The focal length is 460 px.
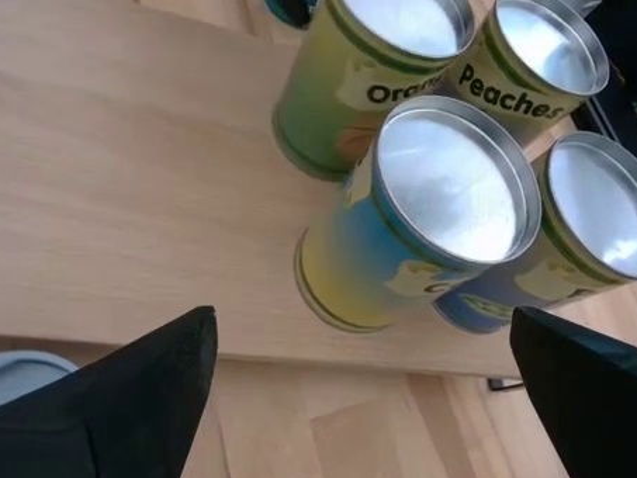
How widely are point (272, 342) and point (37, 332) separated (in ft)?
0.321

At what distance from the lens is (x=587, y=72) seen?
0.711 feet

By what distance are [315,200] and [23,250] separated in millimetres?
141

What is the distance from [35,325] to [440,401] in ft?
0.725

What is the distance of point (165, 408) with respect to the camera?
78 mm

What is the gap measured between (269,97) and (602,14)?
7.871 ft

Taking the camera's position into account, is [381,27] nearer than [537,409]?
No

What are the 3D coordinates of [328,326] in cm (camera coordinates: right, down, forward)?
(0.5, 4.4, 22.8)

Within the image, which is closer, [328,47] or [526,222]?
[526,222]

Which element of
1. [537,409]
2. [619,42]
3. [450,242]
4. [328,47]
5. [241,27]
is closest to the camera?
[537,409]

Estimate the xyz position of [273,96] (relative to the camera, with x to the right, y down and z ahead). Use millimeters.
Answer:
(-27, -86, 276)

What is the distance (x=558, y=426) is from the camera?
0.288ft

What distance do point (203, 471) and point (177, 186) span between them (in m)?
0.142

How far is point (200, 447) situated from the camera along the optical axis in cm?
22.5

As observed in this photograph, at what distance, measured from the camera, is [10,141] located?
0.213m

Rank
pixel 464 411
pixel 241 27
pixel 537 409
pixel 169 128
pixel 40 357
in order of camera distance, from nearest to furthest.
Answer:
pixel 537 409
pixel 40 357
pixel 169 128
pixel 464 411
pixel 241 27

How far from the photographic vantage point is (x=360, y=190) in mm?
161

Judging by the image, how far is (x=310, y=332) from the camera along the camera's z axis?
0.224 m

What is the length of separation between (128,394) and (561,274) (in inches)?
6.72

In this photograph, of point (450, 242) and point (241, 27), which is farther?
point (241, 27)

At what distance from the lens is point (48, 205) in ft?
0.679

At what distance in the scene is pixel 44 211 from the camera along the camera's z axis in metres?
0.206

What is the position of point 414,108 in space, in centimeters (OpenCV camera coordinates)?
(3.5, -4.8, 16.8)
